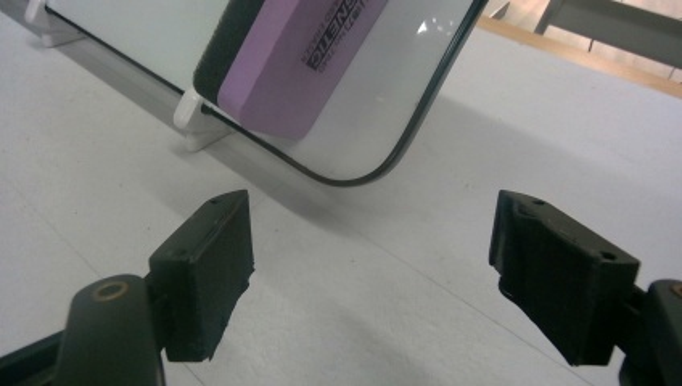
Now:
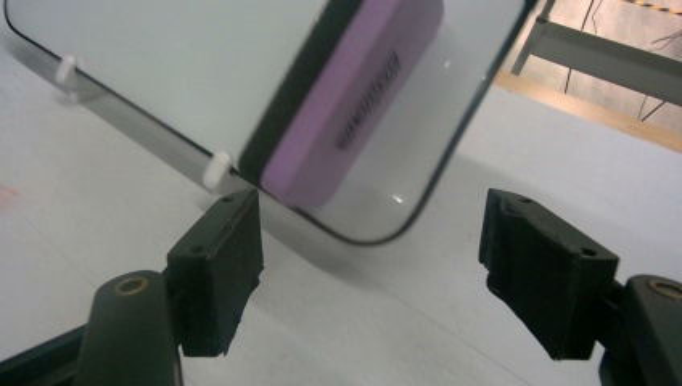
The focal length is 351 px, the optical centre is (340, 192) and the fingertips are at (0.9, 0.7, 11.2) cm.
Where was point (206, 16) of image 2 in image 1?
out of view
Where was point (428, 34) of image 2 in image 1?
out of view
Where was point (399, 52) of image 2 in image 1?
out of view
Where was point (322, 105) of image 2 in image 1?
[285, 8]
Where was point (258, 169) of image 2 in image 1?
[215, 89]
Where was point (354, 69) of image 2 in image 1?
out of view
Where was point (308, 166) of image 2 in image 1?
[270, 83]
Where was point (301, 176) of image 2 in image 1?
[263, 94]
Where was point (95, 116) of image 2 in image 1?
[70, 61]
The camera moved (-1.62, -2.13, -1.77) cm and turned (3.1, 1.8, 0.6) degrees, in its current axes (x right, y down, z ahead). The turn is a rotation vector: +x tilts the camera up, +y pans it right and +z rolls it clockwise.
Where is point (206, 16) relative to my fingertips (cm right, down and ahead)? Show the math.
Same point in image 1: out of view, so can't triangulate
Estimated depth ≈ 21.8 cm
Right of the camera = (x - centre x) · depth / focal length = (206 - 340) · 21.8 / 351 = -8.3 cm
Down from the camera = (y - centre y) · depth / focal length = (16 - 192) · 21.8 / 351 = -10.9 cm
From the fingertips = (right, down, depth) - fingertips = (-8.3, -10.9, 21.8) - (0.9, 0.7, 11.2) = (-9.2, -11.6, 10.6) cm
Between the fingers? no
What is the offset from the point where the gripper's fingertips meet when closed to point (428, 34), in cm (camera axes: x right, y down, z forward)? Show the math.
Same point in image 1: out of view, so can't triangulate
Estimated depth ≈ 16.1 cm
Right of the camera = (x - centre x) · depth / focal length = (428 - 340) · 16.1 / 351 = 4.0 cm
Down from the camera = (y - centre y) · depth / focal length = (34 - 192) · 16.1 / 351 = -7.2 cm
From the fingertips = (right, down, depth) - fingertips = (4.0, -7.2, 16.1) - (0.9, 0.7, 11.2) = (3.1, -7.9, 4.9) cm
Between the fingers? no
